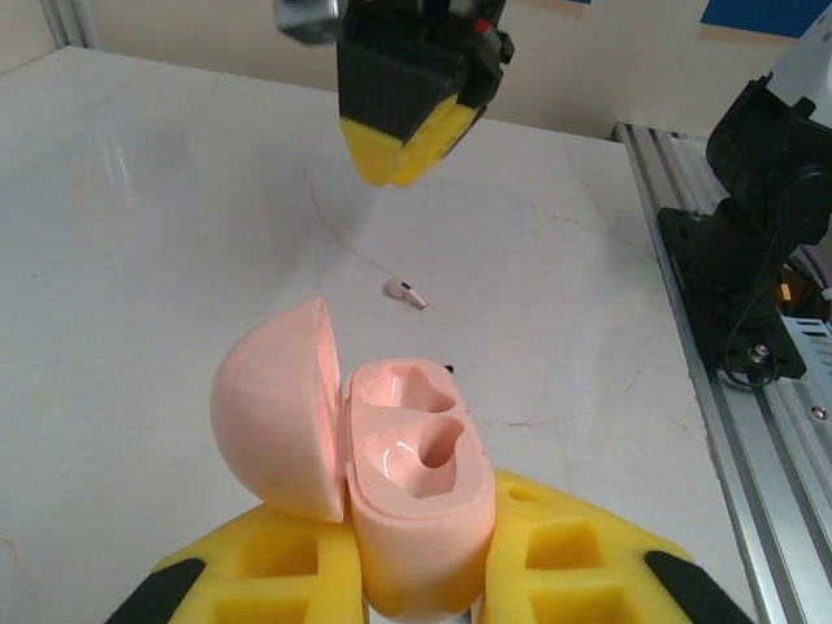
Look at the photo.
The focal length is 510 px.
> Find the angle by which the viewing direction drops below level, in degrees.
About 44°.
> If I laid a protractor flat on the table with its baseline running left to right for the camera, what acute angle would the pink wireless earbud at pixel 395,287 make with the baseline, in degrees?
About 38°.
